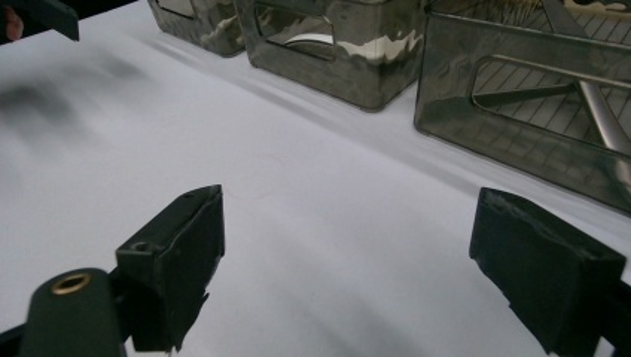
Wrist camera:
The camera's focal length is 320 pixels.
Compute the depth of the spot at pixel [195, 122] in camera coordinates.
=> 25.3 centimeters.
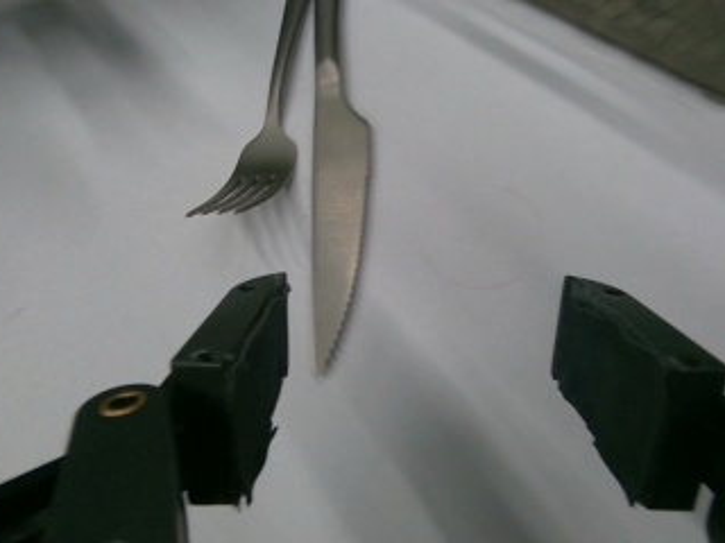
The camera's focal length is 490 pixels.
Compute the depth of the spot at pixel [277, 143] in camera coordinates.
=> 18.9 centimeters.
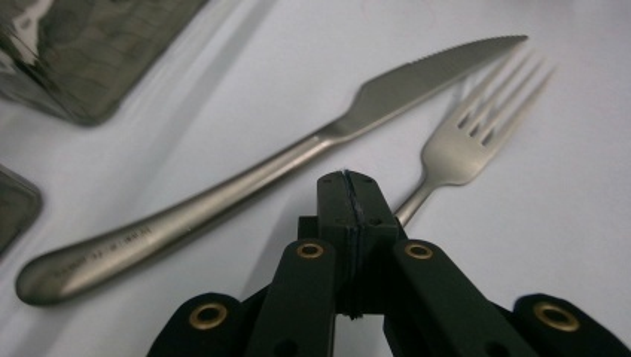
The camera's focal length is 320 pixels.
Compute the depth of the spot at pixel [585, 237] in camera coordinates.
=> 11.6 centimeters.
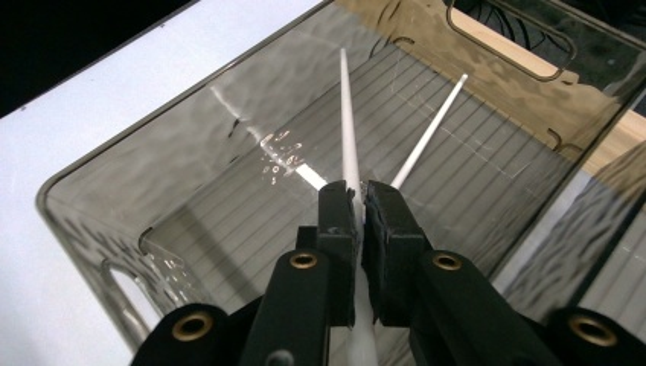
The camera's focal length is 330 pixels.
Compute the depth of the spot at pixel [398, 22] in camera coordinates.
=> 25.6 centimeters.
